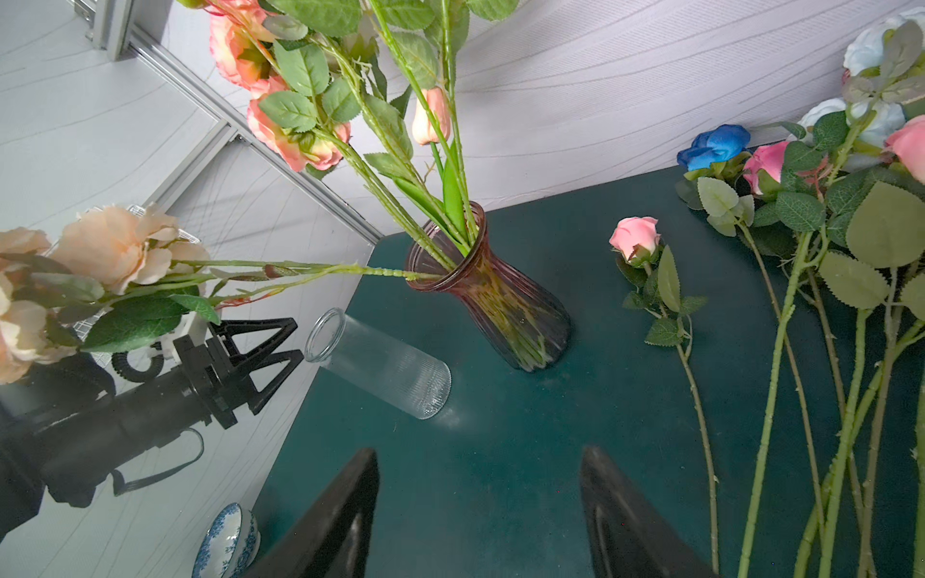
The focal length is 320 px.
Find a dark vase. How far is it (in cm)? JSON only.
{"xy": [518, 314], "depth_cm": 36.4}
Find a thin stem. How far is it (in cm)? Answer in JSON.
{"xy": [804, 235], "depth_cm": 29.8}
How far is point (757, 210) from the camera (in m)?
0.357
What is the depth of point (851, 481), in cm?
23.6
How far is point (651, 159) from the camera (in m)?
0.487
